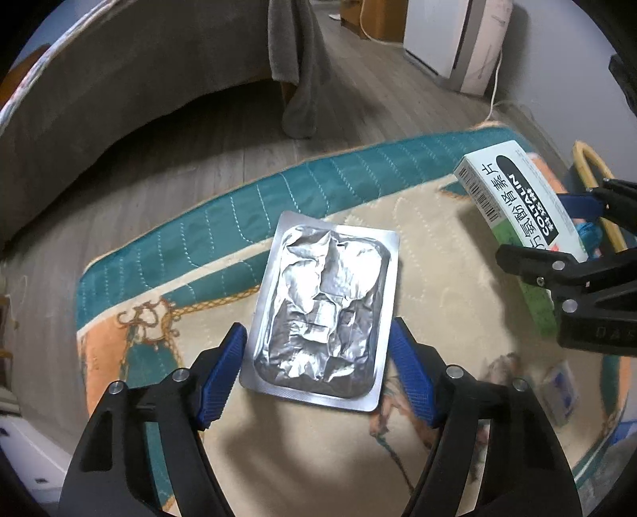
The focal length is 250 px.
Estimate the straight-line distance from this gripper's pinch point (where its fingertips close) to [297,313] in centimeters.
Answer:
2.4

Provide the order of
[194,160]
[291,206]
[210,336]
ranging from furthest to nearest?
1. [194,160]
2. [291,206]
3. [210,336]

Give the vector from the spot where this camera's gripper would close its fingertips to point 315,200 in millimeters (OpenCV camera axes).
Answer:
(-2, -73, 18)

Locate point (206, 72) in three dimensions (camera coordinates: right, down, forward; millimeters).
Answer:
(-232, -388, 347)

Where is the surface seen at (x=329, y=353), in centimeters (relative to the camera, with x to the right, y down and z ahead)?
(0.4, 4.1, 10.5)

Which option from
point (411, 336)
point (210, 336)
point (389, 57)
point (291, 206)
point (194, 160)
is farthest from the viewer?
point (389, 57)

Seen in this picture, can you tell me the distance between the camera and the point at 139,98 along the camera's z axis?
13.46 inches

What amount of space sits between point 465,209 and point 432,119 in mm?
593

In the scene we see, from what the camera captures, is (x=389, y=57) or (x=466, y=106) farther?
(x=389, y=57)

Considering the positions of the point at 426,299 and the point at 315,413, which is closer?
the point at 315,413

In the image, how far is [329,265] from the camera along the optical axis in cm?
11.7

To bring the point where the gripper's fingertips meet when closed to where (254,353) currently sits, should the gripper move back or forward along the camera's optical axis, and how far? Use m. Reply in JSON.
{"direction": "back", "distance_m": 0.020}

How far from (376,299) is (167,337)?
0.398 ft

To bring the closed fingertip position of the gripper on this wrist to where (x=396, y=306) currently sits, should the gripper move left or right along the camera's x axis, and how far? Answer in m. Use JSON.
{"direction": "right", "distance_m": 0.044}

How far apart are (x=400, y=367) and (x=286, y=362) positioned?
2.03 inches

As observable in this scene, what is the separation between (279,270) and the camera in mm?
120

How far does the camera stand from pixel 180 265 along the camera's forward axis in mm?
135

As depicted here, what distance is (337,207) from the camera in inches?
5.81

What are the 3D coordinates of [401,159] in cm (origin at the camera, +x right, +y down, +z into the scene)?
(6.0, -7.5, 16.1)

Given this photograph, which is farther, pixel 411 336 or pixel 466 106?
pixel 466 106

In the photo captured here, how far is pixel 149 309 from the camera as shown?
125mm

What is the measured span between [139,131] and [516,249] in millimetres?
993

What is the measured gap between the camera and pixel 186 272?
13.3 cm

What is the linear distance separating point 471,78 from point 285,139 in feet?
2.520

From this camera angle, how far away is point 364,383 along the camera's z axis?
0.104 m

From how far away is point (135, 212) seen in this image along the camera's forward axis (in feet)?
1.487

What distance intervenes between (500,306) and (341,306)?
0.112 metres
